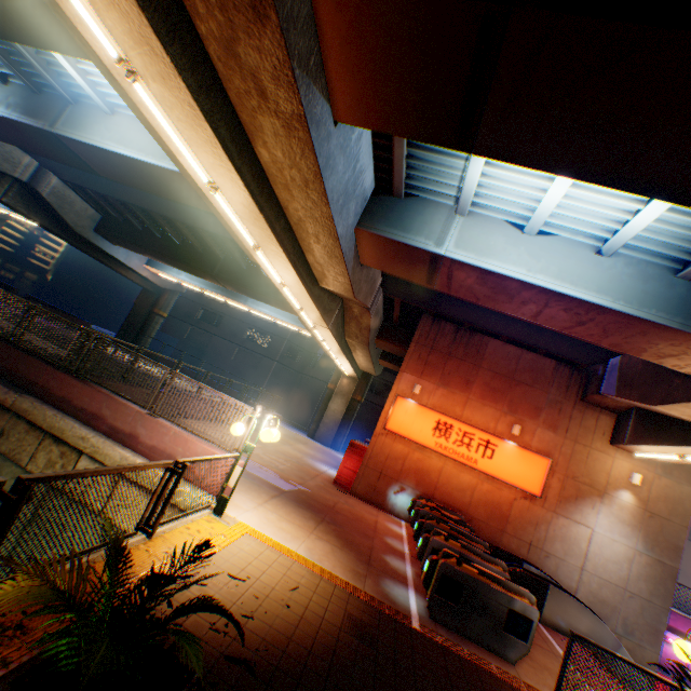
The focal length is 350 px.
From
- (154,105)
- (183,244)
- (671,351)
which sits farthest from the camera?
(183,244)

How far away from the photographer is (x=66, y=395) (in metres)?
9.01

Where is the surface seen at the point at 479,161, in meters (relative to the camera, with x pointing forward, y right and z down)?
(7.33, 2.85, -3.90)

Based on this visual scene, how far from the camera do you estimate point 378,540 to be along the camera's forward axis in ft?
33.4

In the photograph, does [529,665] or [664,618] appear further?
[664,618]

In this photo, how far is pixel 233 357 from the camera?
44.2 m

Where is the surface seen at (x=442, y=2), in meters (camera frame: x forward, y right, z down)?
(4.01, 1.12, -3.98)

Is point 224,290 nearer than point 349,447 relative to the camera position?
No

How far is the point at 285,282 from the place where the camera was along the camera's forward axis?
39.0ft

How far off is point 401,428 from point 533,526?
635cm

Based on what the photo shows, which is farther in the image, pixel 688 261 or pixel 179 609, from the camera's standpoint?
pixel 688 261

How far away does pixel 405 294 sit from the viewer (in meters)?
17.0

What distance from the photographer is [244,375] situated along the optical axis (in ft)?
141

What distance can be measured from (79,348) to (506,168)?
11.6m

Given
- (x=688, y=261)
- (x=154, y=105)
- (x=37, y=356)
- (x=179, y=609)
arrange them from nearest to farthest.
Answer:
(x=179, y=609), (x=154, y=105), (x=688, y=261), (x=37, y=356)

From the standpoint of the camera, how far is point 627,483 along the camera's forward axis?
13703 millimetres

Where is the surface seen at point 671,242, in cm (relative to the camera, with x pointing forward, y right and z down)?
(752, 708, -224)

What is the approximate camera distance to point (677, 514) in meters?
13.2

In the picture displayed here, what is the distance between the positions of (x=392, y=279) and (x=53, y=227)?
23.9 meters

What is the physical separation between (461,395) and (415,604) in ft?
31.4

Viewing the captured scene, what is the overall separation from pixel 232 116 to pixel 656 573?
19620 millimetres

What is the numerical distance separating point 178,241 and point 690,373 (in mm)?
26056

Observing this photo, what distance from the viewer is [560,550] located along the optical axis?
13430 mm
